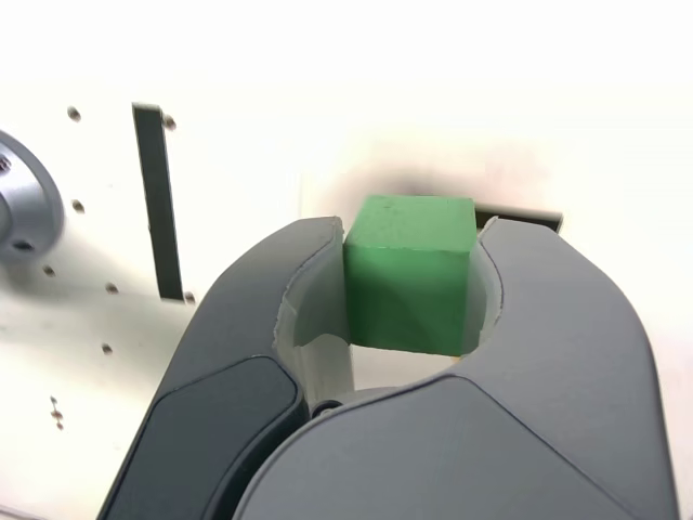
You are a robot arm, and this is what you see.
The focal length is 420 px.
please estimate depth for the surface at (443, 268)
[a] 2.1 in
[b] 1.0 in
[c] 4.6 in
[c] 4.6 in

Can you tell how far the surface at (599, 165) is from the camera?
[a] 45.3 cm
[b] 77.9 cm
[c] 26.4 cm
[c] 26.4 cm

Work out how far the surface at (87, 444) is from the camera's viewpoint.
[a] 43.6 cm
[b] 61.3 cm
[a] 43.6 cm

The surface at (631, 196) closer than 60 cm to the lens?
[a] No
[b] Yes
[b] Yes

